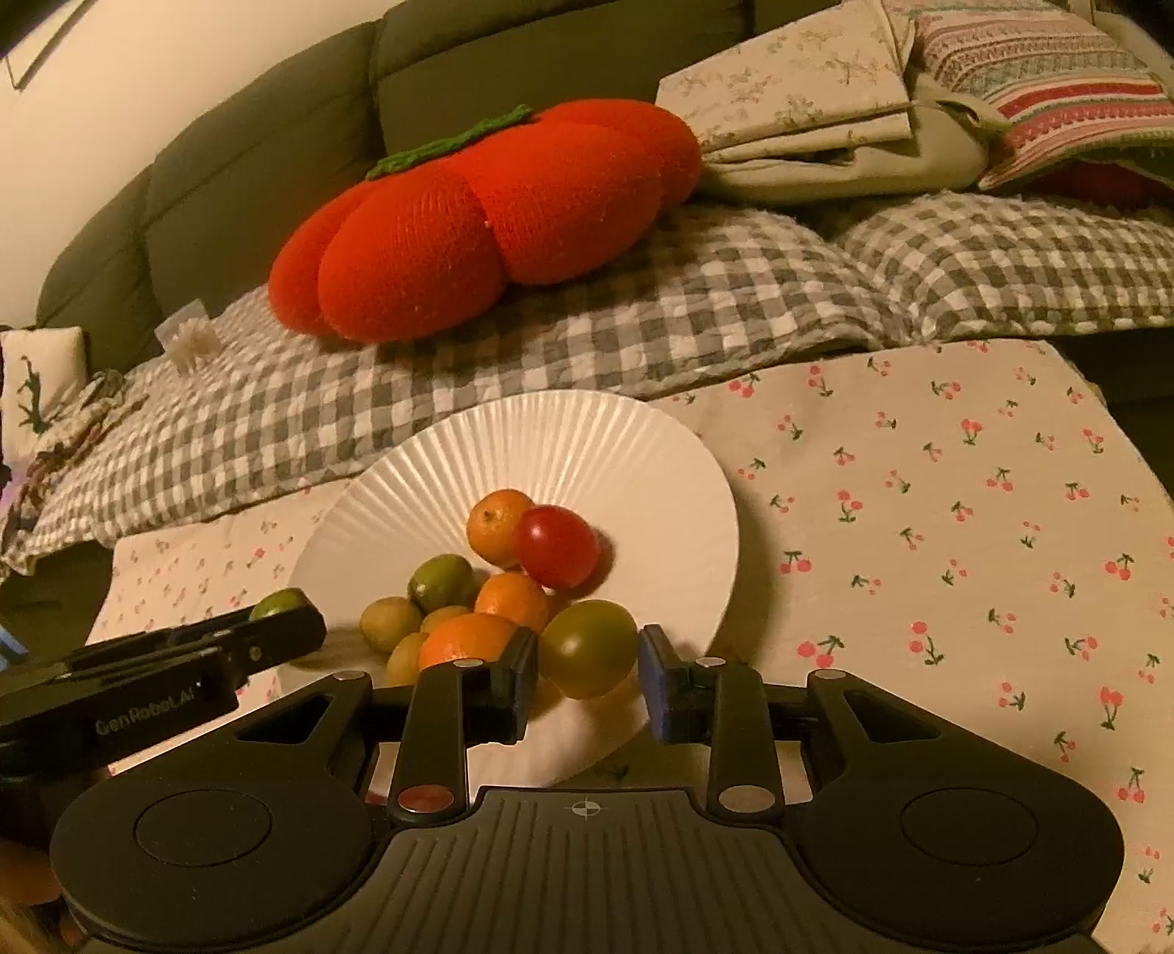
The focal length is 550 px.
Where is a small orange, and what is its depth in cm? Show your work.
Position in the image: (491, 525)
Edge pixels: (486, 560), (507, 488)
Size in pixels = √((507 - 486)² + (560 - 488)²) = 75 px
Real size ≈ 3.4 cm
Distance = focal length · real size / size in pixels = 550 · 3.4 / 75 = 24.9 cm
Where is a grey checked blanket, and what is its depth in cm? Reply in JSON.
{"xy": [727, 293], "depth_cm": 31.5}
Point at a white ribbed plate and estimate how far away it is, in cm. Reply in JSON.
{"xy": [625, 465], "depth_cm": 25.1}
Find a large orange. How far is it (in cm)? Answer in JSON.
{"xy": [475, 634], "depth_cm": 17.2}
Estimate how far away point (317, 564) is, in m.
0.252
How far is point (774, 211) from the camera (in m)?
0.415
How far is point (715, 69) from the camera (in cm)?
45.3
